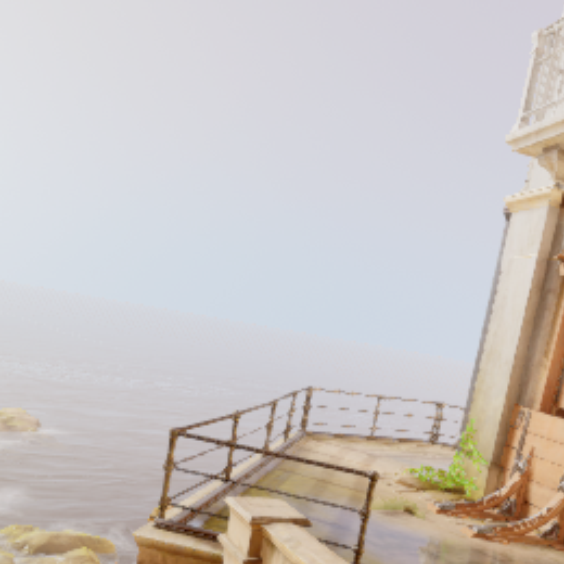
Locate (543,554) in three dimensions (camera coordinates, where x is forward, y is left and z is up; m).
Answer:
(7.93, -3.23, -3.35)

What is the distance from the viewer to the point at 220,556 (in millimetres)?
6100

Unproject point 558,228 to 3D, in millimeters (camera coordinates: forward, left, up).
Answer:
(10505, -4047, 653)

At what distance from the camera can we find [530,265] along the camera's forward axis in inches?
415

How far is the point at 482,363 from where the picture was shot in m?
11.2

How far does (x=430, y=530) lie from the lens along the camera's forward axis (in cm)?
820

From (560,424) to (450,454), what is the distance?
6.25 m

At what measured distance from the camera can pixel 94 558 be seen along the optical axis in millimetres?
24239

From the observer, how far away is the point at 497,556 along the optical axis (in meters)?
7.51

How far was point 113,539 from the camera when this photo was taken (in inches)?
1206

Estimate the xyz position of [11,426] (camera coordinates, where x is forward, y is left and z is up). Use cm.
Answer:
(4680, 1842, -1013)

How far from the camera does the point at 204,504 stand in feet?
24.2

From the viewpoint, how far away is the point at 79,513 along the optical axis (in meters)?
33.7
